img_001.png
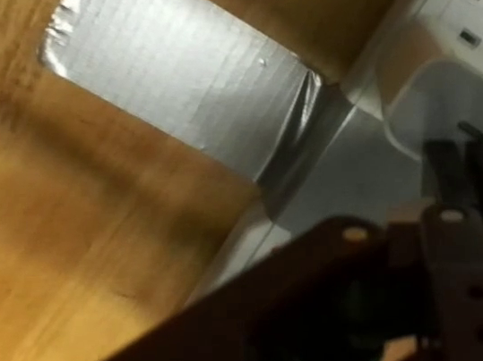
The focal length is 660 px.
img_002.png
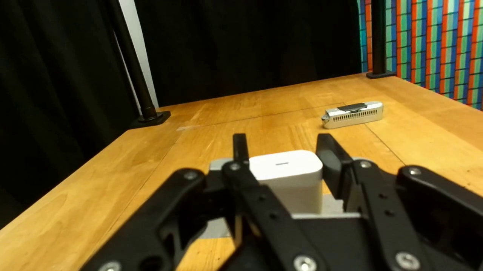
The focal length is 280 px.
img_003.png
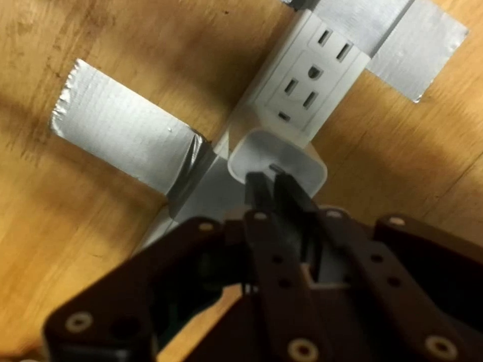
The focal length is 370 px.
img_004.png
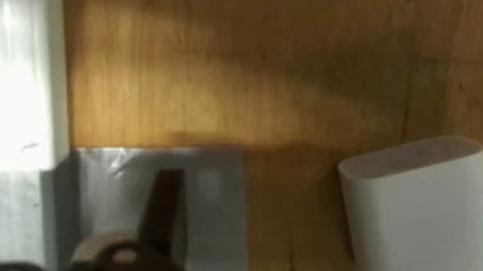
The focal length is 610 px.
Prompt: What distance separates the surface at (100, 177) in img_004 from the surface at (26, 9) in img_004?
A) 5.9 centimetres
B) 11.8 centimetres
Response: A) 5.9 centimetres

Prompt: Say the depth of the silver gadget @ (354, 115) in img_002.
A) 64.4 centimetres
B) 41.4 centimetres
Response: B) 41.4 centimetres

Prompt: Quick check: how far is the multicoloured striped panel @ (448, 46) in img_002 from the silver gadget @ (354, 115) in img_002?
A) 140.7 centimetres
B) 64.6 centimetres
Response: B) 64.6 centimetres

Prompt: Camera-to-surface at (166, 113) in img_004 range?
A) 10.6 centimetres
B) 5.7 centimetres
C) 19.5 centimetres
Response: C) 19.5 centimetres

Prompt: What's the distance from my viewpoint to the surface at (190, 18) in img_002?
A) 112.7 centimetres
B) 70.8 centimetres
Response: B) 70.8 centimetres

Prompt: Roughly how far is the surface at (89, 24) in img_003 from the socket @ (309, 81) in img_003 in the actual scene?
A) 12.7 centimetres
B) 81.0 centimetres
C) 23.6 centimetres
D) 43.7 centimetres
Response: A) 12.7 centimetres

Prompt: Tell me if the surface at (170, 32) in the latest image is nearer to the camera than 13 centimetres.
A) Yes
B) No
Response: B) No

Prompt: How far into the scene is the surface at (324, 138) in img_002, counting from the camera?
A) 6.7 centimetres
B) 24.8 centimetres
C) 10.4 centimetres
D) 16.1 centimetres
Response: D) 16.1 centimetres

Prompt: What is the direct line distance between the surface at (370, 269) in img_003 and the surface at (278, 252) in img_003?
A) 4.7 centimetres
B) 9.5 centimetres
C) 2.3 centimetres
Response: C) 2.3 centimetres

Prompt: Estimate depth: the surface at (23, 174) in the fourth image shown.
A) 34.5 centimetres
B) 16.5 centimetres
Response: B) 16.5 centimetres

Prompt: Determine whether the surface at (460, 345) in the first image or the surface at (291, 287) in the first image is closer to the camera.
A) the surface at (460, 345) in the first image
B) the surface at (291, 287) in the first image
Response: A) the surface at (460, 345) in the first image

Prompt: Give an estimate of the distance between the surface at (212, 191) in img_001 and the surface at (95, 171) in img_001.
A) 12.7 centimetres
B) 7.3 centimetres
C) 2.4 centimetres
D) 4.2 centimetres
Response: D) 4.2 centimetres

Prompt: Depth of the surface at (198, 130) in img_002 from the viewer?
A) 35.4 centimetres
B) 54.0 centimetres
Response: B) 54.0 centimetres

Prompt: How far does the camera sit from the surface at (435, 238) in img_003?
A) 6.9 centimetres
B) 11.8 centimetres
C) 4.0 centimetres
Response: B) 11.8 centimetres

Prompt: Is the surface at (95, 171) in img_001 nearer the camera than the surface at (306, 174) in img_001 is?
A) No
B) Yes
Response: A) No

